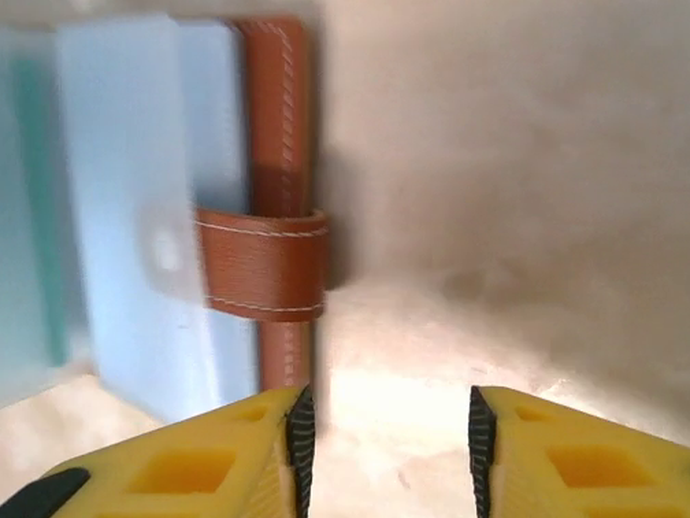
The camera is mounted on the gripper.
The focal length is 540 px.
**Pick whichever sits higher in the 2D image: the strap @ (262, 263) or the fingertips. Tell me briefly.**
In the 2D image, the strap @ (262, 263) appears higher than the fingertips.

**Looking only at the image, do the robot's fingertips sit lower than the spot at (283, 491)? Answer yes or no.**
No.

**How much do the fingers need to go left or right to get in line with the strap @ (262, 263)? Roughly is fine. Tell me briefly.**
Best guess: 3 cm to the left.

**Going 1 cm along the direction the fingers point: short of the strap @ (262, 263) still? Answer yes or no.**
yes

